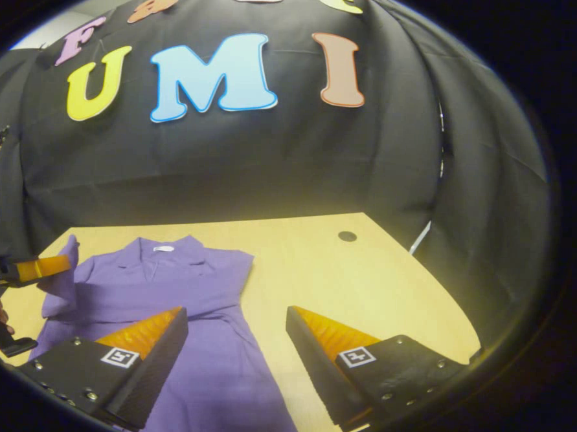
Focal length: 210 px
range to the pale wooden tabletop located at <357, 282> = 36.8 cm
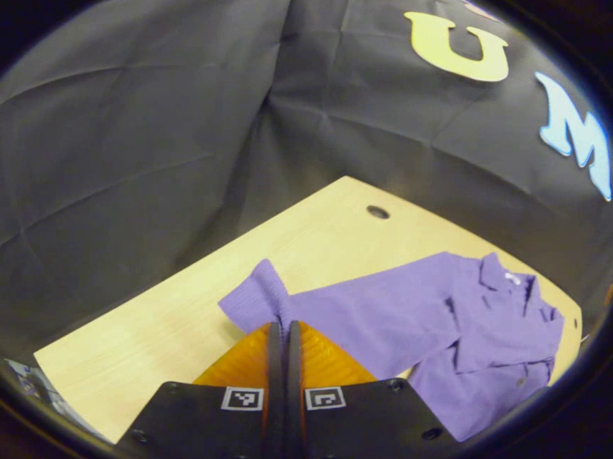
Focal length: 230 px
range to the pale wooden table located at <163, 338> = 18.0 cm
